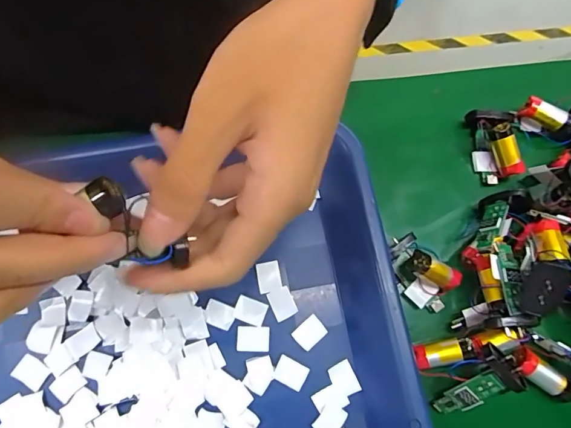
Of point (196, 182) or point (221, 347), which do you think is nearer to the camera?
point (196, 182)

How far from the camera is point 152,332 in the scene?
269mm

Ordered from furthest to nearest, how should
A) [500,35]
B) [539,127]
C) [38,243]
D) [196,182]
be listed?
[500,35] > [539,127] > [196,182] > [38,243]

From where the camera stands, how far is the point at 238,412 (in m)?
0.260

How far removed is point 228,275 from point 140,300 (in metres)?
0.125

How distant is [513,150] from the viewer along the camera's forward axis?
0.969 feet

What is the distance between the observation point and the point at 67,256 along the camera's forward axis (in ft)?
0.474

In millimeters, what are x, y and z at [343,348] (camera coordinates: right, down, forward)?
(38, 87, 274)

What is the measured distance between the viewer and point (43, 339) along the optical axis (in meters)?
0.268

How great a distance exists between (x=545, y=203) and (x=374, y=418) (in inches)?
6.96

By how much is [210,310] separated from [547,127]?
270 millimetres

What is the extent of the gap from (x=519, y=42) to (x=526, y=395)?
113.4 cm

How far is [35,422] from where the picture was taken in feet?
0.836

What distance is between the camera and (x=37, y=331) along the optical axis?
26.9 cm

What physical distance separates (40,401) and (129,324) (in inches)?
2.68

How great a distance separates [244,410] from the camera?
0.261 meters

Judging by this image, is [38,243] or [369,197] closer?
[38,243]

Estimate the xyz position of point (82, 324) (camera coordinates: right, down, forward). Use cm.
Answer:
(-12.9, 7.1, 27.2)

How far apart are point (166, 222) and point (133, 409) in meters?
0.154

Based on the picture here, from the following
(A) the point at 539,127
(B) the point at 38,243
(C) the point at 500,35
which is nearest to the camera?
(B) the point at 38,243

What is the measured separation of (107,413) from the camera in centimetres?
25.6

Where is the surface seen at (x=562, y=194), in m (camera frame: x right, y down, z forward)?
(0.174, -0.012, 0.272)
